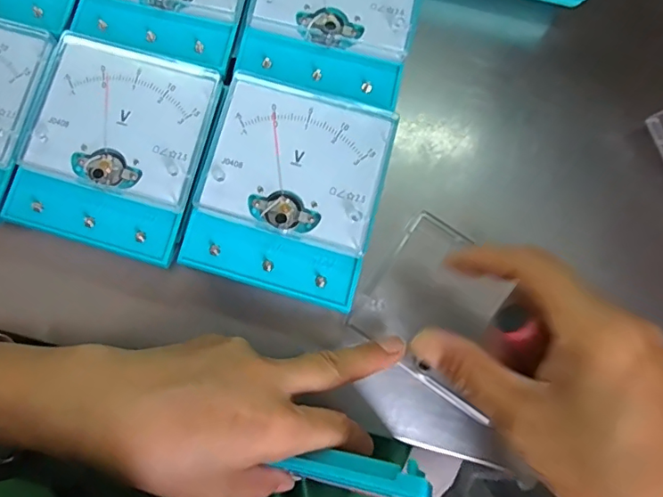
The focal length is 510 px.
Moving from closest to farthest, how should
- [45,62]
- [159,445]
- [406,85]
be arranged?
[159,445], [45,62], [406,85]

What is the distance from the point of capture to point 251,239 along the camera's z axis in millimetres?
282

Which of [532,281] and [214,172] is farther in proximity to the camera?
[214,172]

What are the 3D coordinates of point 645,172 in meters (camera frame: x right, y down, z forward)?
(0.195, -0.052, 0.371)

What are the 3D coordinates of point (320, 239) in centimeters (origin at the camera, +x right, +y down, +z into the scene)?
(-0.8, -0.6, 28.7)

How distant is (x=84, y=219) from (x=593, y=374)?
244 millimetres

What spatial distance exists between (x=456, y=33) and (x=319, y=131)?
12.8 centimetres

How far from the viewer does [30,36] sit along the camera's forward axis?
261 millimetres

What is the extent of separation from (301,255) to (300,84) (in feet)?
0.331

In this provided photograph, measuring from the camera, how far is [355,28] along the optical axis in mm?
305

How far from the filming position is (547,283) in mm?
234

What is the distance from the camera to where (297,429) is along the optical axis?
24.5 cm

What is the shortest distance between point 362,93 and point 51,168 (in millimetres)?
186

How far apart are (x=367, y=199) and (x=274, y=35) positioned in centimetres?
11.4

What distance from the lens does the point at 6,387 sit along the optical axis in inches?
8.51

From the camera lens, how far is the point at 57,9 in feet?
0.891

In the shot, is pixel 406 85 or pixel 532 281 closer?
pixel 532 281

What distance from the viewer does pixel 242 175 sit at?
0.922 feet

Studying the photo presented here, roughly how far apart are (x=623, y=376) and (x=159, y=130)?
9.35 inches

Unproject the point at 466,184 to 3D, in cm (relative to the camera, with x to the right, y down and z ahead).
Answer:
(8.0, -4.2, 33.9)

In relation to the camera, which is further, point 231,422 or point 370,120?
point 370,120

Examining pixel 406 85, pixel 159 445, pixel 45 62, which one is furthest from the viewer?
pixel 406 85

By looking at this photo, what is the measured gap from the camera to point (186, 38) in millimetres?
287
